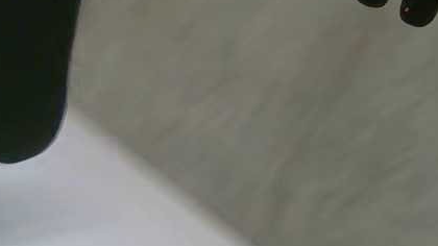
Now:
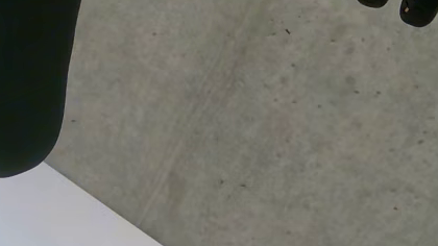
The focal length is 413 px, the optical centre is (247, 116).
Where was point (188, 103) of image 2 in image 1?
[295, 106]
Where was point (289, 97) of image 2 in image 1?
[413, 97]
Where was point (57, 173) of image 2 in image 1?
[158, 178]
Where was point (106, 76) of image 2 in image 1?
[209, 79]
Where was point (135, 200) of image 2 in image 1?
[236, 209]
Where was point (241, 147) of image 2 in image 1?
[355, 154]
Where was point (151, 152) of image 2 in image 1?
[255, 158]
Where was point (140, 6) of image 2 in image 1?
[244, 5]
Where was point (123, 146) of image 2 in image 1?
[225, 151]
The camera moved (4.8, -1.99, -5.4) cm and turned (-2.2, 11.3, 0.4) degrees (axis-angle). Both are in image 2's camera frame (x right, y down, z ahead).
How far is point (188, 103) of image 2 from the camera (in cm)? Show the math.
Match in image 1: (295, 106)
Lens distortion: small
Without the rotation = (295, 106) rotated by (2.2, -11.3, -0.4) degrees = (213, 90)
Disparity in x = 213 - 188 = 25 px
Pixels from centre = 213 - 247 = -34 px
Depth = (focal length * move right - pixels from centre * move ahead) / disparity = (413 * 4.8 - (-34) * (-5.4)) / 25 = (1982.4 - 183.6) / 25 = 1798.8 / 25 = 72.0 cm
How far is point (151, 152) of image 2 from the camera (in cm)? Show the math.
Match in image 1: (255, 158)
Lens distortion: small
Without the rotation = (255, 158) rotated by (2.2, -11.3, -0.4) degrees = (173, 143)
Disparity in x = 173 - 151 = 22 px
Pixels from centre = 173 - 247 = -74 px
Depth = (focal length * move right - pixels from centre * move ahead) / disparity = (413 * 4.8 - (-74) * (-5.4)) / 22 = (1982.4 - 399.6) / 22 = 1582.8 / 22 = 71.9 cm
